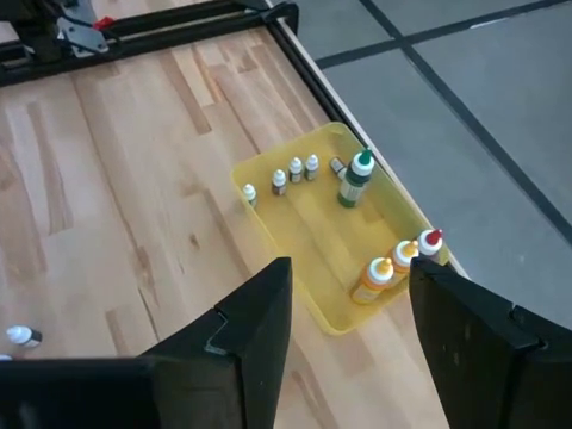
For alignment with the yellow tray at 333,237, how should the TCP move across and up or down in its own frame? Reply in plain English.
The gripper should go 0.5 centimetres to the right and 17.3 centimetres down.
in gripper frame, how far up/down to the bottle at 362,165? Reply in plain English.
The TCP, moving up or down in the gripper's own frame to center on the bottle at 362,165, needs to go 6.4 centimetres down.
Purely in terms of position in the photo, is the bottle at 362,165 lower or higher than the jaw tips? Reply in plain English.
In the photo, the bottle at 362,165 appears higher than the jaw tips.
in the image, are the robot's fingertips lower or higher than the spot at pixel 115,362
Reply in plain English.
In the image, the robot's fingertips appear higher than the spot at pixel 115,362.
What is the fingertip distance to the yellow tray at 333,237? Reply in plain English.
Looks like 44.2 centimetres.
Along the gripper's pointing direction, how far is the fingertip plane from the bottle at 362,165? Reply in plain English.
Looks like 38.9 centimetres.
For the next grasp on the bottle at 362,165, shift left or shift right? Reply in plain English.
For the bottle at 362,165, it's right.
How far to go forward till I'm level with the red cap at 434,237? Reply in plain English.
Close to 31.8 centimetres.
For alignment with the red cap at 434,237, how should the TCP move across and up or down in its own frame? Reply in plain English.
The sideways and vertical offset from the gripper's axis to the red cap at 434,237 is 12.1 centimetres to the right and 13.3 centimetres down.
